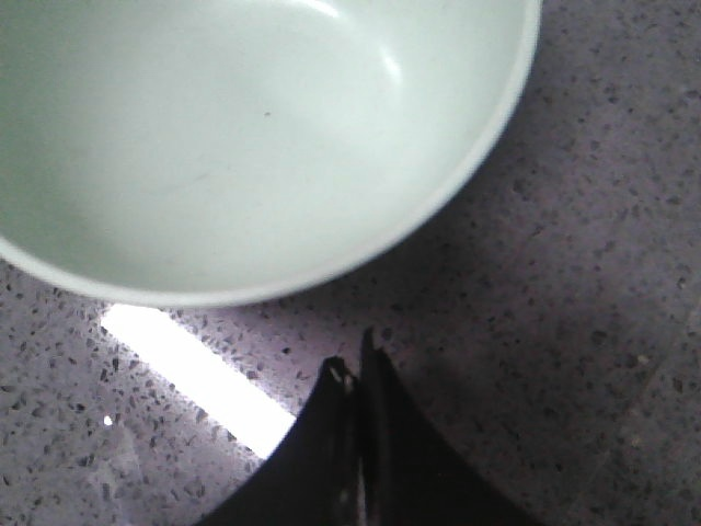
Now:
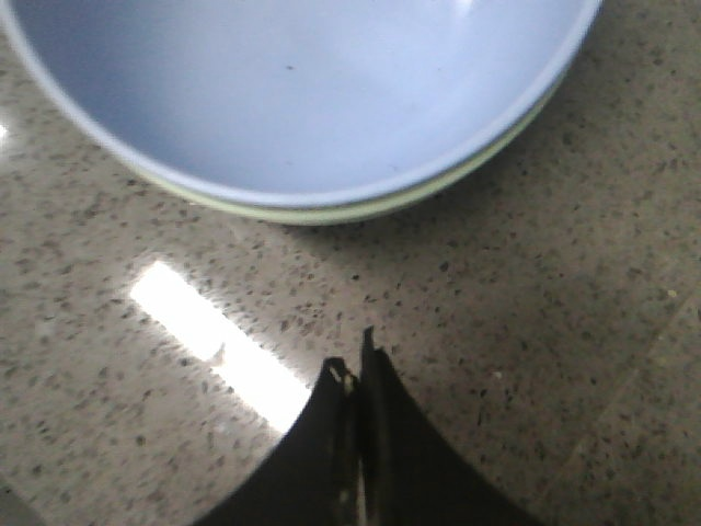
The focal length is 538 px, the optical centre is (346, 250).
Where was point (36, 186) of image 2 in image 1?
out of view
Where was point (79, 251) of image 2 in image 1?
out of view
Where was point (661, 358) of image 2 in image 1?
[634, 434]
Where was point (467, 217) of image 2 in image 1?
[412, 276]
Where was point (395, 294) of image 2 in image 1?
hidden
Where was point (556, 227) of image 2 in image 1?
[511, 285]
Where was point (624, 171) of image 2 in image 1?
[583, 220]
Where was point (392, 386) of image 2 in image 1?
on the gripper
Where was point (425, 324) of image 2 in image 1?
hidden
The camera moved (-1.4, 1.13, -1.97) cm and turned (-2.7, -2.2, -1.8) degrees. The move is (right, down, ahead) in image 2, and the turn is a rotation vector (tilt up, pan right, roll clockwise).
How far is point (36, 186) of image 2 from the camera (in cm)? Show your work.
Same point in image 1: out of view, so can't triangulate
Depth ~ 18.5 cm
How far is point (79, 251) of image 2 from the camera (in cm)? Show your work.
Same point in image 1: out of view, so can't triangulate
Depth ~ 17.9 cm
